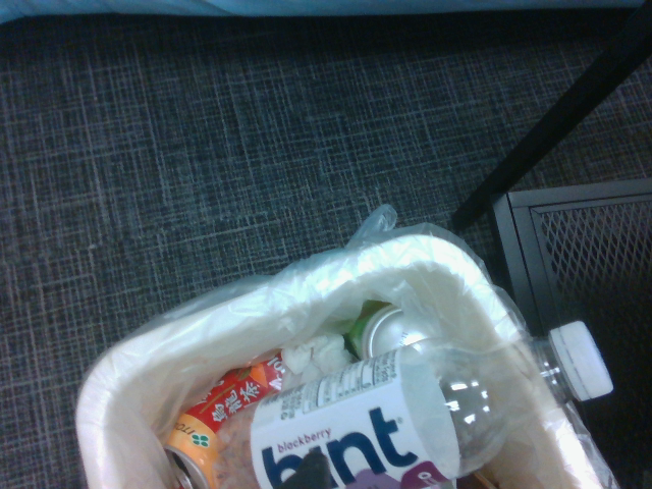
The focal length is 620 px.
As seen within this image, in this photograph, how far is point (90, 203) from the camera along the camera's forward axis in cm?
77.6

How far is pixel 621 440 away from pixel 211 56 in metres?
0.681

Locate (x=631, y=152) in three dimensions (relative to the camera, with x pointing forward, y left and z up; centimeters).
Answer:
(88.5, -43.1, 12.2)

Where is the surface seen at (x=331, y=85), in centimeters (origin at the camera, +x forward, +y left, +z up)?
(85.6, -0.6, 21.2)

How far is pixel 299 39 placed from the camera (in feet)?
2.870

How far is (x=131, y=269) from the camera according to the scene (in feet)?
2.480

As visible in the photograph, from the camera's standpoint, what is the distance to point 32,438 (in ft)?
2.266

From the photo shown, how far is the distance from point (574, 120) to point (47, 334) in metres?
0.610

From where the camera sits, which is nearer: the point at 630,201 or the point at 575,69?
the point at 630,201

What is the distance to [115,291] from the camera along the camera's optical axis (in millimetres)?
746

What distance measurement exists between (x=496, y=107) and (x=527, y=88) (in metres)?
0.059

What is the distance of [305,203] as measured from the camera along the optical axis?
2.623ft

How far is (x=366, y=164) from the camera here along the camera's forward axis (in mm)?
824

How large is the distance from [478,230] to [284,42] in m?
0.375

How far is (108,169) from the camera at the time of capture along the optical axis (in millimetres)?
792

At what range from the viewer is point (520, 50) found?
0.905 metres

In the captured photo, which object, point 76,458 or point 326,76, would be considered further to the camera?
point 326,76

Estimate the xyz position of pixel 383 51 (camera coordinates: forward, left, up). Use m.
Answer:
(0.882, -0.080, 0.266)

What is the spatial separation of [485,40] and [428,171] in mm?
232

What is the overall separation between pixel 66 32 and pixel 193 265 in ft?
1.229
